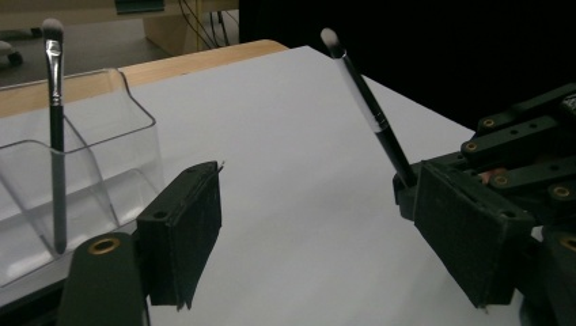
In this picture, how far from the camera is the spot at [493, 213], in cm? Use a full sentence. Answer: From the lens, the spot at [493, 213] is about 6.6 centimeters away.
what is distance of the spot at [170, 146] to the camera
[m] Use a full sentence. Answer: Measured from the camera, the spot at [170, 146] is 0.309 meters away.
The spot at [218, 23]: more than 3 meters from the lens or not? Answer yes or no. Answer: no
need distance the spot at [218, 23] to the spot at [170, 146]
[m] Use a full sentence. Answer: The Euclidean distance from the spot at [218, 23] to the spot at [170, 146] measures 1.769 meters.
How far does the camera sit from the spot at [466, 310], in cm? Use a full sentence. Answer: The spot at [466, 310] sits 22.7 centimeters from the camera.
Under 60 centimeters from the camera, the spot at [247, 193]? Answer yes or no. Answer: yes
